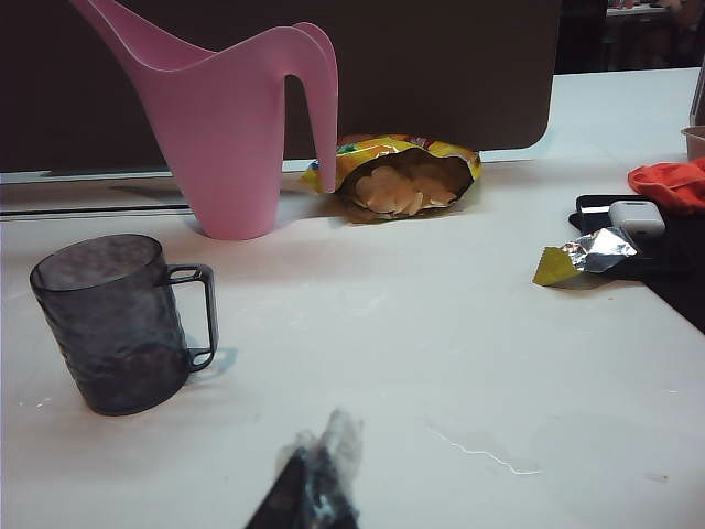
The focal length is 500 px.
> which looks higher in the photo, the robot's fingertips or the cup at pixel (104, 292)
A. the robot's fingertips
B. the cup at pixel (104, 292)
B.
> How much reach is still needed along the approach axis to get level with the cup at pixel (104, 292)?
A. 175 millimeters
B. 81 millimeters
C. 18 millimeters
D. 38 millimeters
A.
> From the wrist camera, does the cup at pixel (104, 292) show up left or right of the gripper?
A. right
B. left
B.
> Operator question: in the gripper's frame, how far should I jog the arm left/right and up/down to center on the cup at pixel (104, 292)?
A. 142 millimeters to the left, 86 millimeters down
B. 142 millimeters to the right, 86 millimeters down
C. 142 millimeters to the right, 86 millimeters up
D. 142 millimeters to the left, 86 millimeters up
A.
